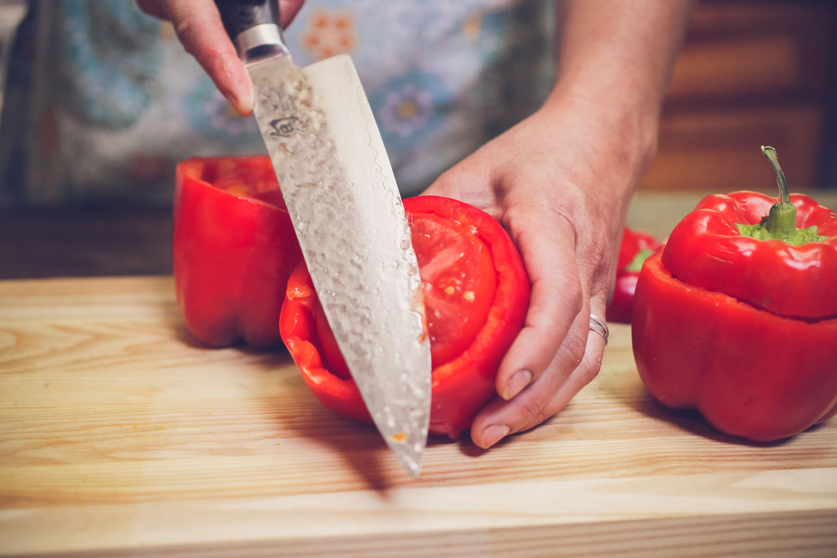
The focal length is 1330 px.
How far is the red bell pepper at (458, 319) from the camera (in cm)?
49.7
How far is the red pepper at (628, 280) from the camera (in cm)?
65.9
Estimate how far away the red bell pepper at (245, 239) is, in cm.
56.6
